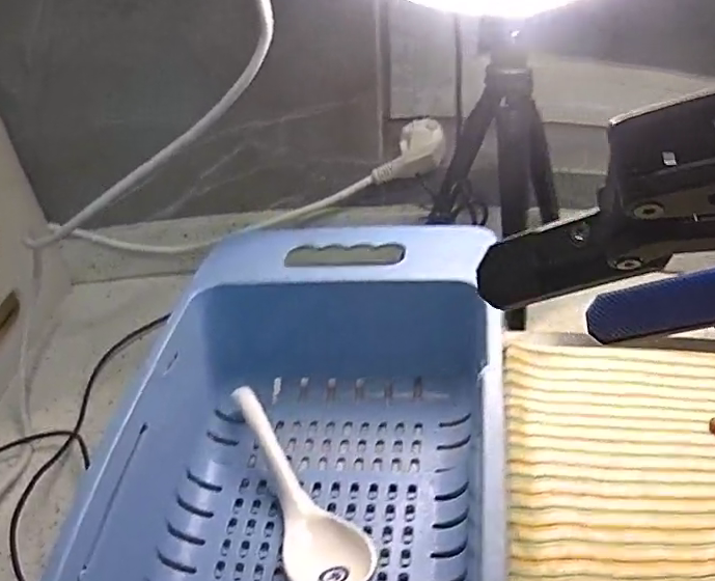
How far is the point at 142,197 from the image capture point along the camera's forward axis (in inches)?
20.85

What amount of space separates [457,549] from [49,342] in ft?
1.233

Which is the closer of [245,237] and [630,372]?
[630,372]

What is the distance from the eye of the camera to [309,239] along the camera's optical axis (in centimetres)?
41.0

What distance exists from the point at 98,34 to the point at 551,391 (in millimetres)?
421

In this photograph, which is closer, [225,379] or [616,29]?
[225,379]

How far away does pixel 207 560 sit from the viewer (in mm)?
298

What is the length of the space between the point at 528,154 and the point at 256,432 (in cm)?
25.0

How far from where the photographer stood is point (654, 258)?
13.7cm

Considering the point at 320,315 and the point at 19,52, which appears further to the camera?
the point at 19,52

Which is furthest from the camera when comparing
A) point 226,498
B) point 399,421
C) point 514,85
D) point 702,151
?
point 514,85

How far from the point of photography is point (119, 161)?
1.671ft

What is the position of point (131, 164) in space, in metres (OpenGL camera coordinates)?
(-0.189, 0.113, -0.512)

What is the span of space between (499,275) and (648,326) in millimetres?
64

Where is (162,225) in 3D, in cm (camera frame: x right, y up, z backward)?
(-16.8, 6.2, -53.9)

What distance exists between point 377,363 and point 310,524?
11.8cm

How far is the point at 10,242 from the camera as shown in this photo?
477mm

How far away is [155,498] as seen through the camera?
30.0 cm

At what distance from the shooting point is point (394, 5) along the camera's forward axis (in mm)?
457

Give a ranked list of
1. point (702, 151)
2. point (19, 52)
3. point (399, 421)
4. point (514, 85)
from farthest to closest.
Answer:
point (19, 52) → point (514, 85) → point (399, 421) → point (702, 151)

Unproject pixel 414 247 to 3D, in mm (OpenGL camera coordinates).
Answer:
(34, 26, -389)

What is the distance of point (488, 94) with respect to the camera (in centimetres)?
41.5

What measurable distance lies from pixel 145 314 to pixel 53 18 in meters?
0.260
